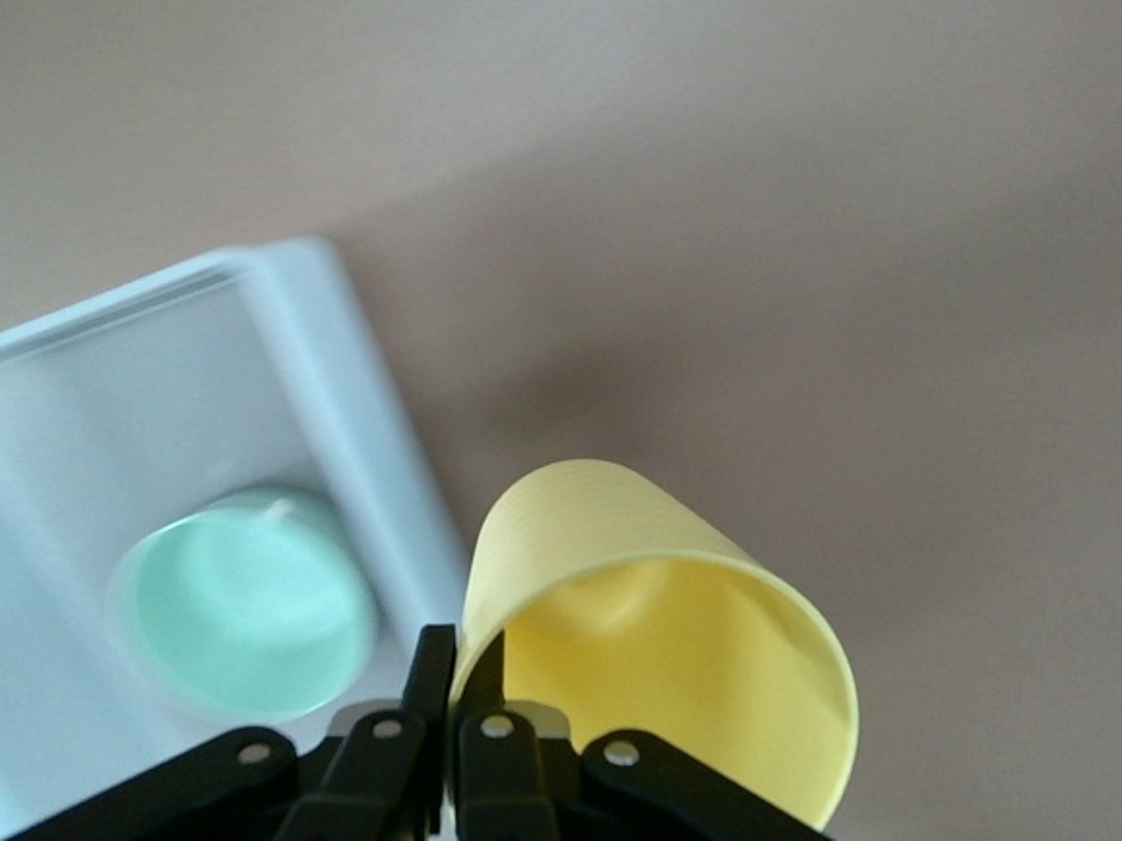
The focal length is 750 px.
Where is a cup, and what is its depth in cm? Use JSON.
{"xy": [245, 609], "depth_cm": 40.0}
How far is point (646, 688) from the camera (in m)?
0.196
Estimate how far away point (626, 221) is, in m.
0.329
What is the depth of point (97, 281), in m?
0.346
